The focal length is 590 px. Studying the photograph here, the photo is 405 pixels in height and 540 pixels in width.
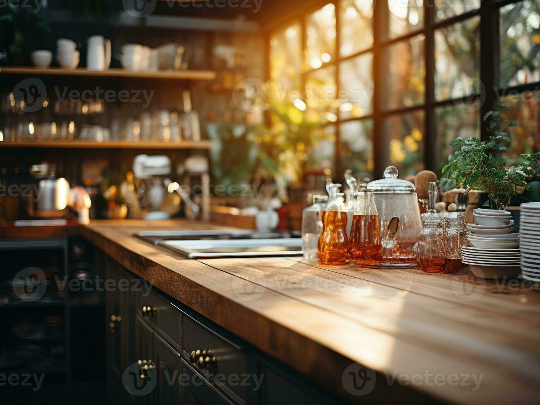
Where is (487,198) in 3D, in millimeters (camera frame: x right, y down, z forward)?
(567, -9, 1525)

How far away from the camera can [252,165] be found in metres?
4.56

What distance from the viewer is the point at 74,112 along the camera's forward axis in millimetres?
4288

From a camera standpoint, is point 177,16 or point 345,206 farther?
point 177,16

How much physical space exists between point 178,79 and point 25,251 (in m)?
1.65

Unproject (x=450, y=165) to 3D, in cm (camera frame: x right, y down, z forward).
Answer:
(47, -10, 152)

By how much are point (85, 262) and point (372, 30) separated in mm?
2272

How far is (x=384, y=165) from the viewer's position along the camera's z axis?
10.7 ft

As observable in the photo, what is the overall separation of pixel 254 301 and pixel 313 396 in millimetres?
236

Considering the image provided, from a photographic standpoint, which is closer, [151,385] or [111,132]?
[151,385]

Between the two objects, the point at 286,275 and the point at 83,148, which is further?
the point at 83,148

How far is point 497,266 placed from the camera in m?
1.24

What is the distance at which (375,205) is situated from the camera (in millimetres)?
1528

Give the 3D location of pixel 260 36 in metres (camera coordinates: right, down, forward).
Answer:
(-0.08, -1.33, 4.74)

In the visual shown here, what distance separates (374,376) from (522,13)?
2478mm

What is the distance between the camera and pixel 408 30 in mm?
3599

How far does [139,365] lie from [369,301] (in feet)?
4.02

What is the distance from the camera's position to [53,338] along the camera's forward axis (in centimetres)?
370

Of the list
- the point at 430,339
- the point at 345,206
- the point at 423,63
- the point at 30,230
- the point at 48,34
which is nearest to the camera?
the point at 430,339

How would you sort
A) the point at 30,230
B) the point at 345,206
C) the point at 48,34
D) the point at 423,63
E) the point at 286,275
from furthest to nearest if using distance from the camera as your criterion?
the point at 48,34 > the point at 30,230 > the point at 423,63 > the point at 345,206 > the point at 286,275

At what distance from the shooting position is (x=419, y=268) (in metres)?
1.49

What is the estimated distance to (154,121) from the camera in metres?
4.23

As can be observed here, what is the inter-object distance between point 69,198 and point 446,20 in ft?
9.02
